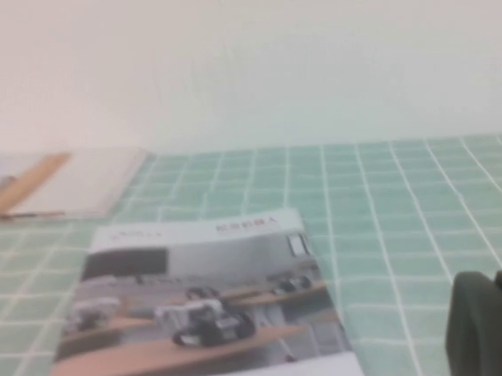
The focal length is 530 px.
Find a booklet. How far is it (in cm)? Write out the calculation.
Position in the image: (206, 318)
Endpoints: (68, 313), (337, 313)
Size in the image = 337 - 68 = 269 px
True size ≈ 21.4 cm
Distance from the camera = focal length · true size / size in the image = 530 · 21.4 / 269 = 42.2 cm
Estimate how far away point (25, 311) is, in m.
0.465
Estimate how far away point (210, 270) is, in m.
0.483
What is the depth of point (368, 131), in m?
0.760
